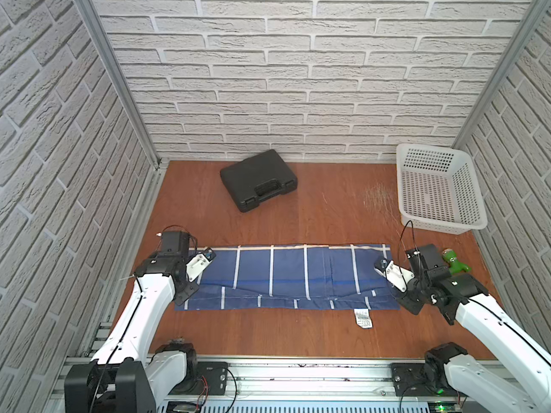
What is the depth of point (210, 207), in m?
1.09
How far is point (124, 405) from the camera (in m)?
0.39
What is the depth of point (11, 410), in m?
0.62
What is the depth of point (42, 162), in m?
0.68
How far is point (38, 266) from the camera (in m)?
0.68
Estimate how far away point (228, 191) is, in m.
1.12
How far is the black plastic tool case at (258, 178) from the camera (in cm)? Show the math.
Endpoints: (228, 192), (289, 165)
Actual span ≈ 24.8 cm
Span in the image = sqrt((289 - 228)^2 + (192 - 165)^2) = 67 px
Focal length ≈ 310 px
Distance from the camera = focal length * actual span / span in the image = 310 * 24.8 / 67 = 114.7 cm
